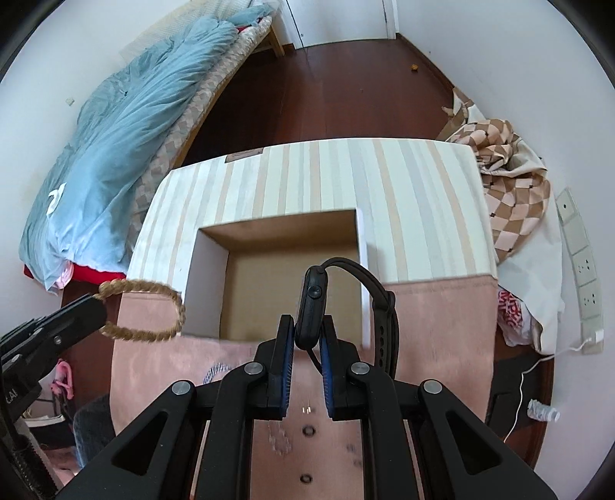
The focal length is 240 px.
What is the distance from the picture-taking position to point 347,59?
4.111 feet

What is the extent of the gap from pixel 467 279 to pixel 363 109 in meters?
1.10

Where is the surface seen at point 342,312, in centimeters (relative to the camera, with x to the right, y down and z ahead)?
(3.9, 5.4, 24.6)

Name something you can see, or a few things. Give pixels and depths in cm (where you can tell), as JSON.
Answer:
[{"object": "pink mat", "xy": [430, 330], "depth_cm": 21.6}, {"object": "black smartwatch", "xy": [313, 307], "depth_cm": 10.2}, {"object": "silver chain", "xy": [213, 373]}, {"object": "box", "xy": [207, 269], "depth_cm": 26.0}]

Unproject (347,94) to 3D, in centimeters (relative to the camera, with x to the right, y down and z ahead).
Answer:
(23.4, -93.1, 106.6)

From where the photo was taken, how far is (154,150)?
1.513 feet

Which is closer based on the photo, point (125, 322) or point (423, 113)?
point (125, 322)

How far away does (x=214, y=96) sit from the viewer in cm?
66.7

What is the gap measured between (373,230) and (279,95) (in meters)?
1.39

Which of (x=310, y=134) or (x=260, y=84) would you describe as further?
(x=260, y=84)

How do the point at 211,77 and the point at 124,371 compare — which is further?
the point at 211,77

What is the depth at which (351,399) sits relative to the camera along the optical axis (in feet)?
0.22

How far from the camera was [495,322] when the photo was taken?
0.20 meters

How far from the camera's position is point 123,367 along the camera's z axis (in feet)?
0.96

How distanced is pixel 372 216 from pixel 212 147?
121.7cm

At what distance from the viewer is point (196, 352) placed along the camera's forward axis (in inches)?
10.68

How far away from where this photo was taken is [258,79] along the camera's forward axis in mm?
1393

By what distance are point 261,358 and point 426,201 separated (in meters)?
0.27
